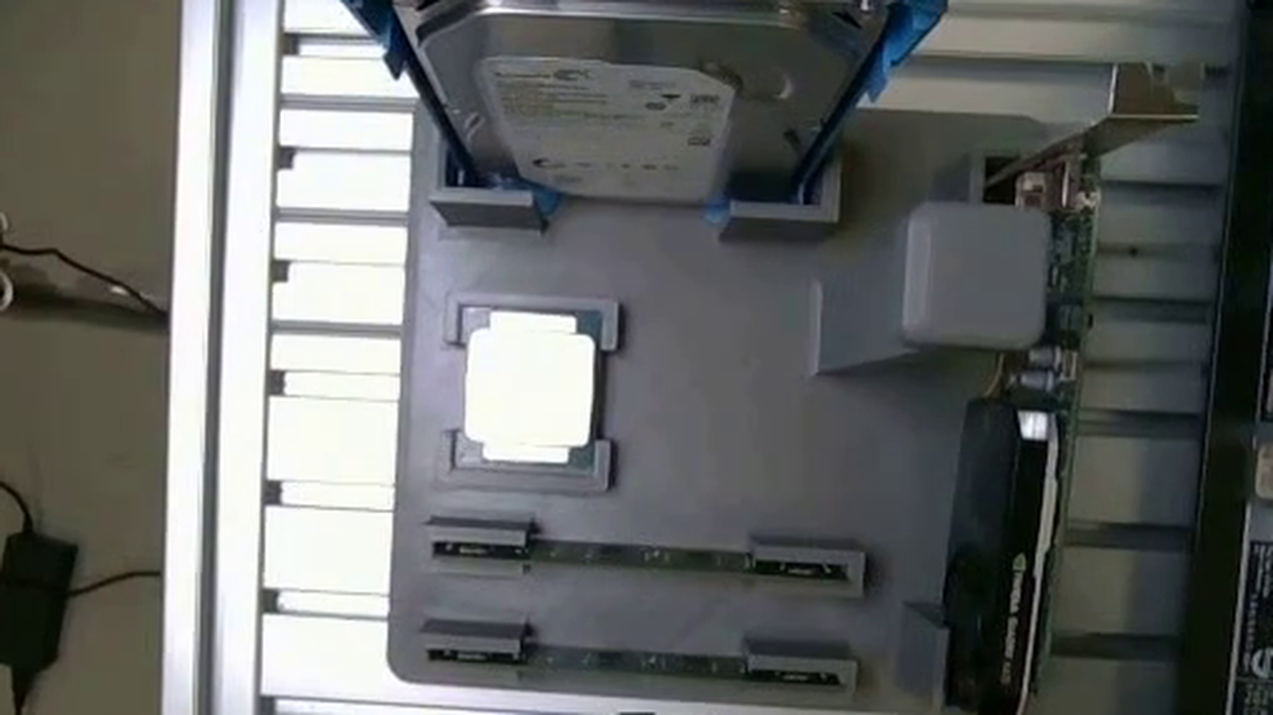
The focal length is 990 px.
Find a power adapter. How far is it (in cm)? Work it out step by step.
Location: (31, 596)
Edges: (14, 673), (45, 535)
Size in pixels = sqrt((45 - 14)^2 + (673 - 535)^2) = 141 px
True size: about 18.6 cm
Depth = focal length * true size / size in pixels = 990 * 18.6 / 141 = 130.6 cm
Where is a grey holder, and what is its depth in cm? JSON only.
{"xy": [669, 341], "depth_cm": 33.8}
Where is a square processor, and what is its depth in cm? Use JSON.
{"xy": [531, 388], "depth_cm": 32.7}
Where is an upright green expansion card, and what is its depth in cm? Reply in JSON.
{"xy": [1026, 553], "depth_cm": 26.3}
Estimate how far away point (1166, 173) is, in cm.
33.5
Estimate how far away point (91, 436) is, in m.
1.244
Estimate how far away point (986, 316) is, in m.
0.198
